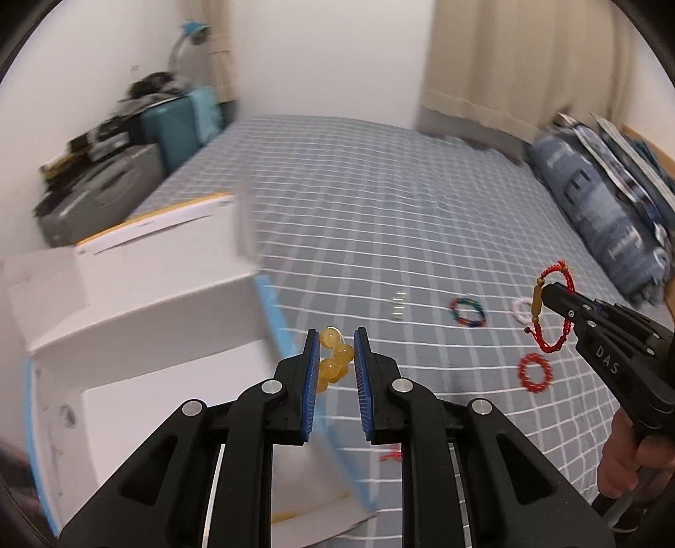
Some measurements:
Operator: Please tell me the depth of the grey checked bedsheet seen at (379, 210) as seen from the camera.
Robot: About 60.1 cm.
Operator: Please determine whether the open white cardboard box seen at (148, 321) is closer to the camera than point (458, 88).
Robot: Yep.
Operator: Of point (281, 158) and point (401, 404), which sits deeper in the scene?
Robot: Point (281, 158).
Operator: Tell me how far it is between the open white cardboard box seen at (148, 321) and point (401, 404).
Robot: About 25.3 cm.
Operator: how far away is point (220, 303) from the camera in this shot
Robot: About 24.5 cm.
